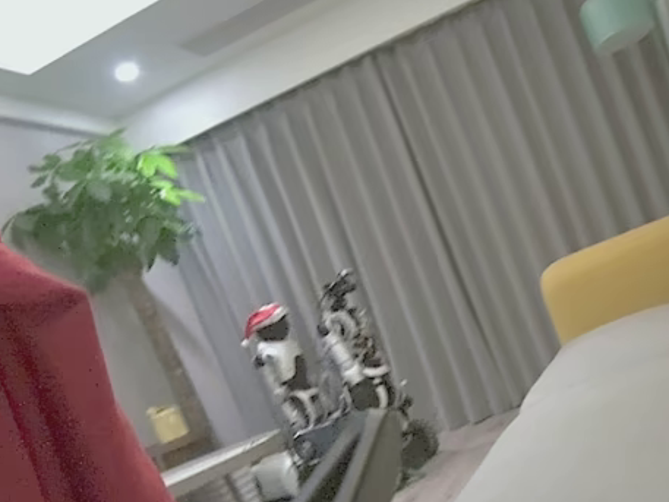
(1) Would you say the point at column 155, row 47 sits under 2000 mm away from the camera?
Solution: nope
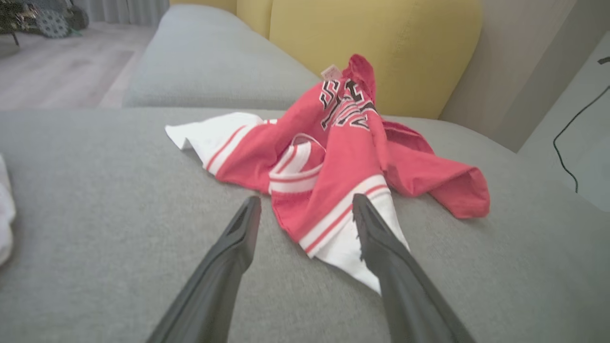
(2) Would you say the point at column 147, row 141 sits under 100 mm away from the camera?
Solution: nope
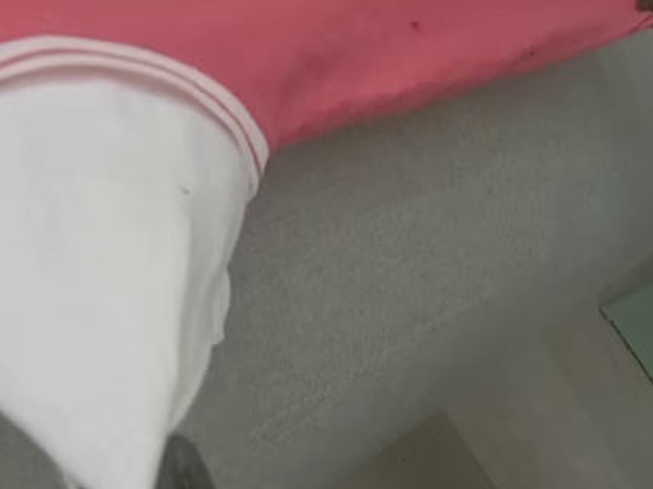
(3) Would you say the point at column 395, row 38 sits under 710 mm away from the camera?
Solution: yep
